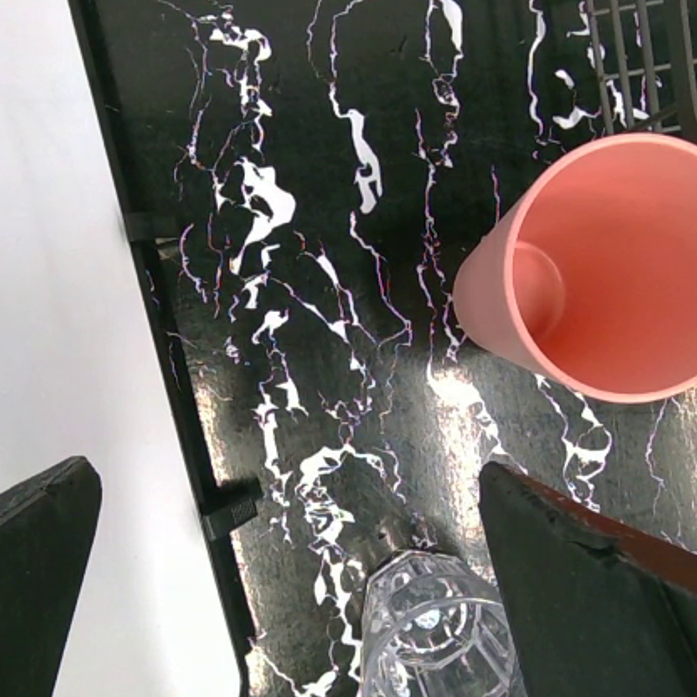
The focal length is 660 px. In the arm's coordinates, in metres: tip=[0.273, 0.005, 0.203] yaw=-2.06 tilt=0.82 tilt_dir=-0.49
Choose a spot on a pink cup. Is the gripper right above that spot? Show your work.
Pink cup: at (617, 283)
Going straight down, the gripper lands at: (293, 411)
Offset right in the image ≈ 0.140 m
Offset up in the image ≈ 0.062 m
Image right, in the arm's axes = (cos(yaw), sin(yaw)) = (cos(-2.06), sin(-2.06)) = (-0.470, -0.883)
Image up, in the arm's axes = (-sin(yaw), cos(yaw)) = (0.883, -0.470)
Move = offset right · image right + offset up · image up = 0.140 · (-0.470, -0.883) + 0.062 · (0.883, -0.470) = (-0.011, -0.153) m
Target = tip + move = (0.273, 0.005) + (-0.011, -0.153) = (0.262, -0.148) m
Length of the move = √((-0.011)² + (-0.153)²) = 0.153 m
Lined up (within 0.02 m)? 0.153 ≥ 0.02, so no
